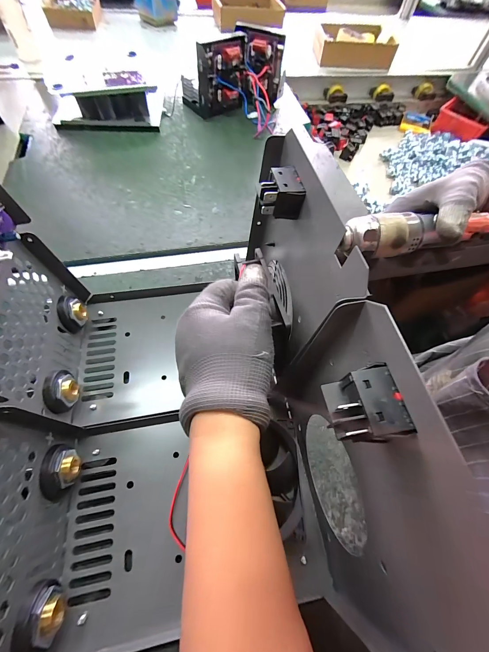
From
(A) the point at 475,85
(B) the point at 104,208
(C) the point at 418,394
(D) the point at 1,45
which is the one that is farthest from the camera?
(A) the point at 475,85

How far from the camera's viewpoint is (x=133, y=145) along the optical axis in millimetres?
503

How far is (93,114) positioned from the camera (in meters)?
0.50

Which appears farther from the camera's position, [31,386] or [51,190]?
[51,190]

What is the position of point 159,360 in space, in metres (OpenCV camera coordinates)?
(-0.094, 0.038, 0.293)

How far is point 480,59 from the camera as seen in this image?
790 millimetres

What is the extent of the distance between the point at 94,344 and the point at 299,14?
4.426 ft

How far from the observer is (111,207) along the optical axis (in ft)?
1.38

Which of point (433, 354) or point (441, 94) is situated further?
point (441, 94)

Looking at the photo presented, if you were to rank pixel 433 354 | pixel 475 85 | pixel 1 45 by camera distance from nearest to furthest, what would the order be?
pixel 433 354 < pixel 1 45 < pixel 475 85

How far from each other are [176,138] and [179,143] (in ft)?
0.06

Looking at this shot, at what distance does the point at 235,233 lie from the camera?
0.41 m

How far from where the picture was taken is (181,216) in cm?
42.1

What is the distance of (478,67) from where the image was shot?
2.646ft

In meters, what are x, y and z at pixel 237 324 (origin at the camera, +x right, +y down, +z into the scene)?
(-0.004, -0.001, 0.167)

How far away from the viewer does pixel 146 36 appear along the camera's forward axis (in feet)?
2.71

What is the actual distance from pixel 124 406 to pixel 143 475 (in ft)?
0.22

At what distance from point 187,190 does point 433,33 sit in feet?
4.61

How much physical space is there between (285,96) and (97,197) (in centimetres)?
51.9

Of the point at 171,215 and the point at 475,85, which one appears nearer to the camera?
the point at 171,215

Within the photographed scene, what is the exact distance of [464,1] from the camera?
3.610 ft

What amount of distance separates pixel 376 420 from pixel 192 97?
719mm

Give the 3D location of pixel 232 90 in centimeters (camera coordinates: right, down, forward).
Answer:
(-2.4, -46.8, 52.8)
